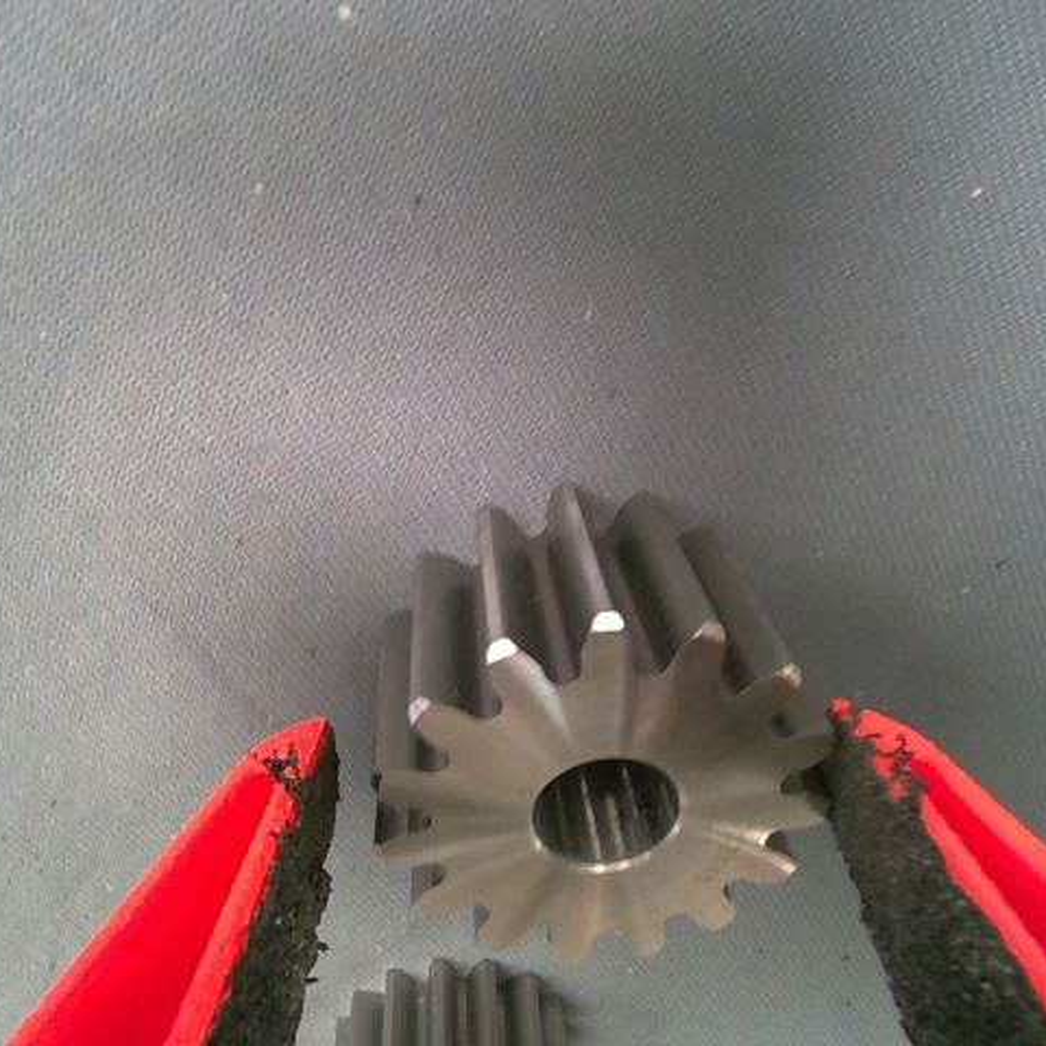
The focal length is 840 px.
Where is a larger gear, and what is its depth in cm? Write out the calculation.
Position in the image: (615, 735)
Endpoints: (379, 706), (828, 748)
Span in pixels = √((828 - 379)² + (748 - 706)²) = 451 px
Actual span ≈ 4.6 cm
Depth = focal length · actual span / span in pixels = 840 · 4.6 / 451 = 8.6 cm
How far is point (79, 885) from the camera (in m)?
0.13
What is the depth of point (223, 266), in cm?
8.7
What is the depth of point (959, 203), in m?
0.09
